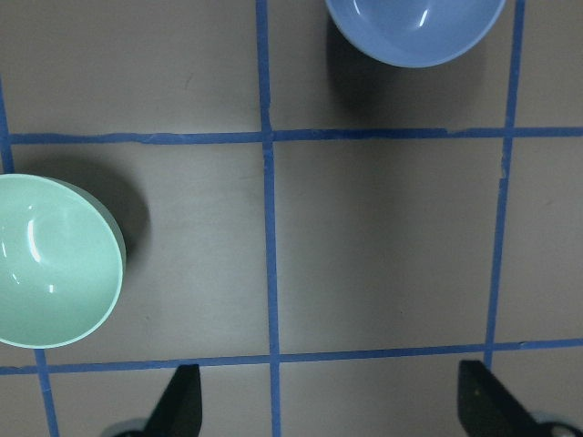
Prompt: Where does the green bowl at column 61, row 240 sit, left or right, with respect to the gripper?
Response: My answer: left.

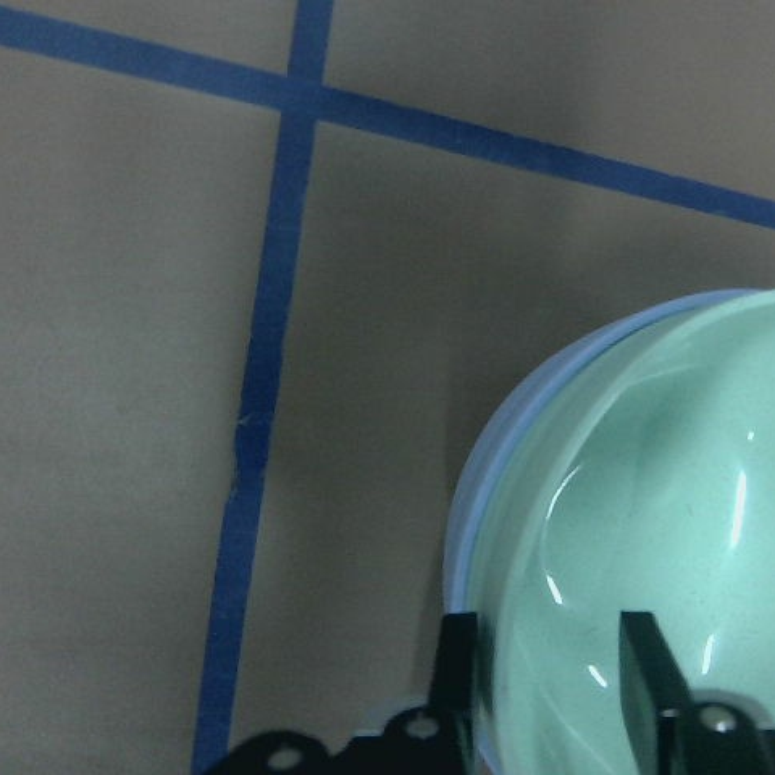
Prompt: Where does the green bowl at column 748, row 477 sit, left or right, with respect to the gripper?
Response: My answer: right.

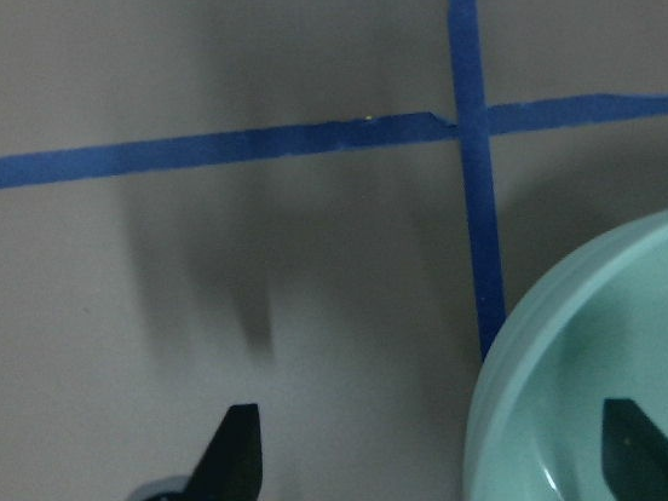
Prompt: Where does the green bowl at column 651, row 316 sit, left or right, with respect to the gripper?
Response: My answer: right.

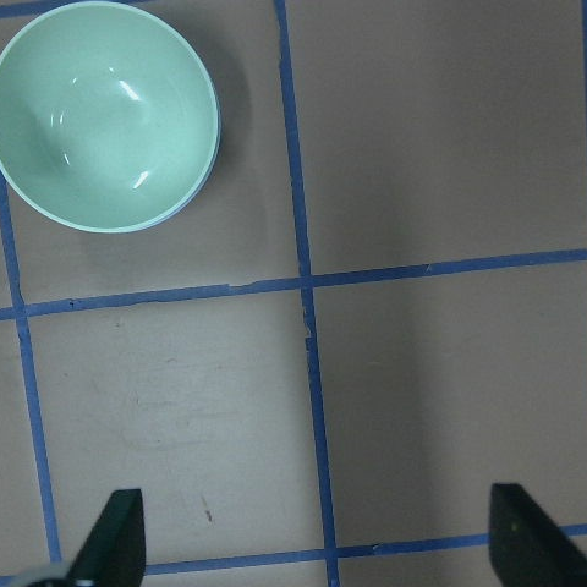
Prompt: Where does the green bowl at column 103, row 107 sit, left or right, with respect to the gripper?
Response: My answer: left.

